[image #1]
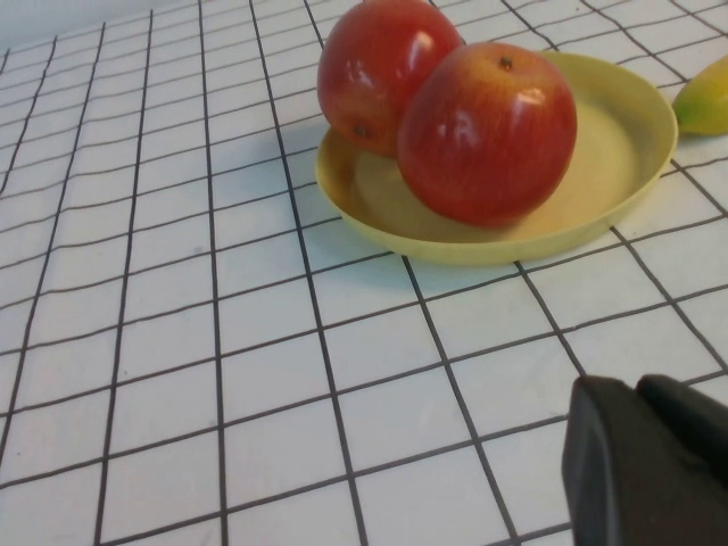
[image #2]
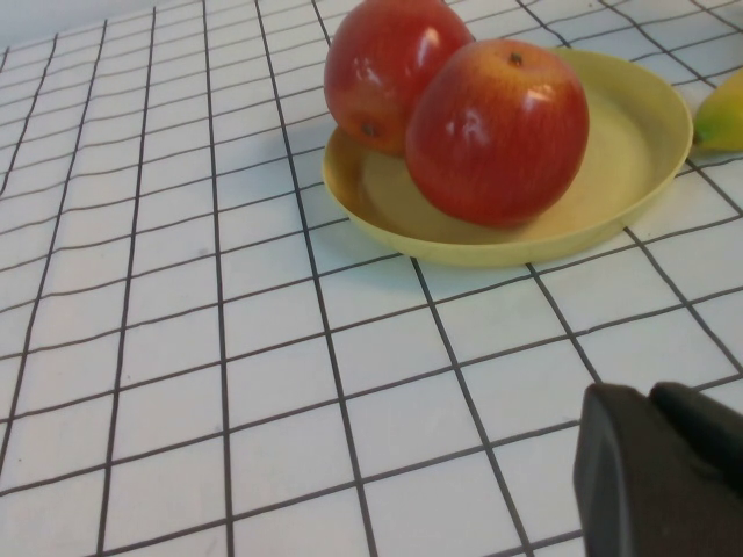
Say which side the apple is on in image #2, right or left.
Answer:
right
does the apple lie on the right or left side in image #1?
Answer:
right
